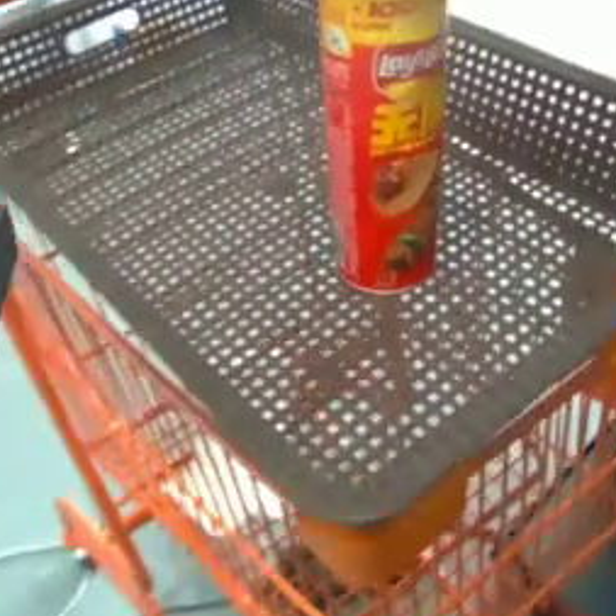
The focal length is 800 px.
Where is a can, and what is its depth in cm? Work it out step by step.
Location: (383, 125)
Edges: (327, 126), (443, 117)
Size in the image = sqrt((443 - 327)^2 + (126 - 117)^2) = 116 px
Physical size ≈ 6.2 cm
Distance from the camera = focal length * physical size / size in the image = 800 * 6.2 / 116 = 42.8 cm
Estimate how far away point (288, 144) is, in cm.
61.6
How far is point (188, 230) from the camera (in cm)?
57.0
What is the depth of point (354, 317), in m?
0.50
